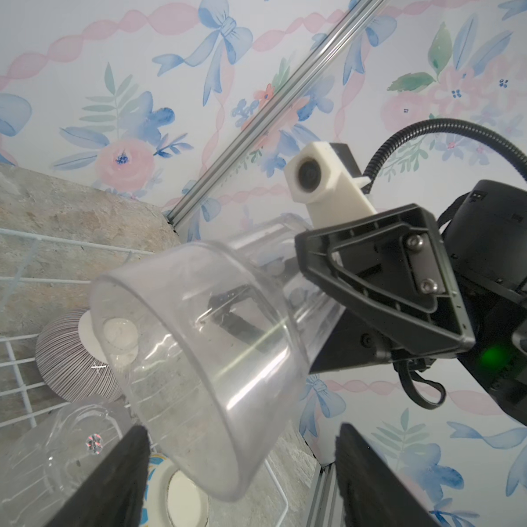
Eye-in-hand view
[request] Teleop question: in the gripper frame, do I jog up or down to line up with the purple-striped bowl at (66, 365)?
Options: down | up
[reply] down
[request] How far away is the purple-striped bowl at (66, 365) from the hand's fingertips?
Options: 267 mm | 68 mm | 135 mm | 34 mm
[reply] 267 mm
